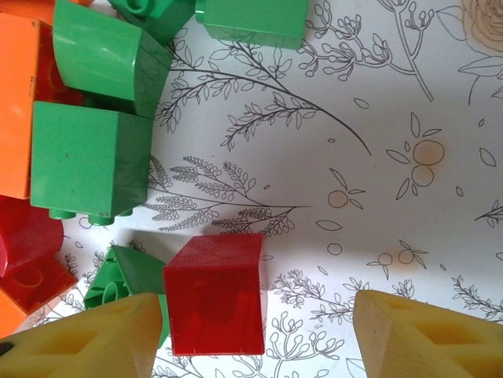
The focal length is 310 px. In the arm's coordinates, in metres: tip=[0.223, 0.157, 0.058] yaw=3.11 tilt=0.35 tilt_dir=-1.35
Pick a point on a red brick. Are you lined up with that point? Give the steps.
Red brick: at (214, 295)
Where the gripper would land: (259, 297)
Offset right in the picture ≈ -0.014 m
Offset up in the picture ≈ 0.001 m
Picture right, in the arm's axes = (cos(yaw), sin(yaw)) = (cos(3.11), sin(3.11)) = (-1.000, 0.032)
Picture up, in the arm's axes = (-sin(yaw), cos(yaw)) = (-0.032, -1.000)
Move = offset right × picture right + offset up × picture up = -0.014 × (-1.000, 0.032) + 0.001 × (-0.032, -1.000) = (0.014, -0.001) m
New position = tip + move = (0.223, 0.157) + (0.014, -0.001) = (0.237, 0.156) m
Length of the move = √(0.014² + (-0.001)²) = 0.014 m
Lined up (within 0.02 m)? 0.014 < 0.02, so yes
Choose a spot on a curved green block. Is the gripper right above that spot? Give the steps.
Curved green block: at (110, 51)
Where the gripper would land: (259, 297)
Offset right in the picture ≈ -0.050 m
Offset up in the picture ≈ 0.081 m
Picture right, in the arm's axes = (cos(yaw), sin(yaw)) = (cos(3.11), sin(3.11)) = (-1.000, 0.032)
Picture up, in the arm's axes = (-sin(yaw), cos(yaw)) = (-0.032, -1.000)
Move = offset right × picture right + offset up × picture up = -0.050 × (-1.000, 0.032) + 0.081 × (-0.032, -1.000) = (0.047, -0.083) m
New position = tip + move = (0.223, 0.157) + (0.047, -0.083) = (0.270, 0.074) m
Length of the move = √(0.047² + (-0.083)²) = 0.095 m
Lined up (within 0.02 m)? 0.095 ≥ 0.02, so no
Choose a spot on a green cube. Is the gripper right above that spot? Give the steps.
Green cube: at (90, 161)
Where the gripper would land: (259, 297)
Offset right in the picture ≈ -0.059 m
Offset up in the picture ≈ 0.044 m
Picture right, in the arm's axes = (cos(yaw), sin(yaw)) = (cos(3.11), sin(3.11)) = (-1.000, 0.032)
Picture up, in the arm's axes = (-sin(yaw), cos(yaw)) = (-0.032, -1.000)
Move = offset right × picture right + offset up × picture up = -0.059 × (-1.000, 0.032) + 0.044 × (-0.032, -1.000) = (0.058, -0.046) m
New position = tip + move = (0.223, 0.157) + (0.058, -0.046) = (0.281, 0.111) m
Length of the move = √(0.058² + (-0.046)²) = 0.074 m
Lined up (within 0.02 m)? 0.074 ≥ 0.02, so no
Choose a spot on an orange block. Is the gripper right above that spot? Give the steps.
Orange block: at (16, 102)
Where the gripper would land: (259, 297)
Offset right in the picture ≈ -0.085 m
Offset up in the picture ≈ 0.065 m
Picture right, in the arm's axes = (cos(yaw), sin(yaw)) = (cos(3.11), sin(3.11)) = (-1.000, 0.032)
Picture up, in the arm's axes = (-sin(yaw), cos(yaw)) = (-0.032, -1.000)
Move = offset right × picture right + offset up × picture up = -0.085 × (-1.000, 0.032) + 0.065 × (-0.032, -1.000) = (0.083, -0.068) m
New position = tip + move = (0.223, 0.157) + (0.083, -0.068) = (0.306, 0.089) m
Length of the move = √(0.083² + (-0.068)²) = 0.107 m
Lined up (within 0.02 m)? 0.107 ≥ 0.02, so no
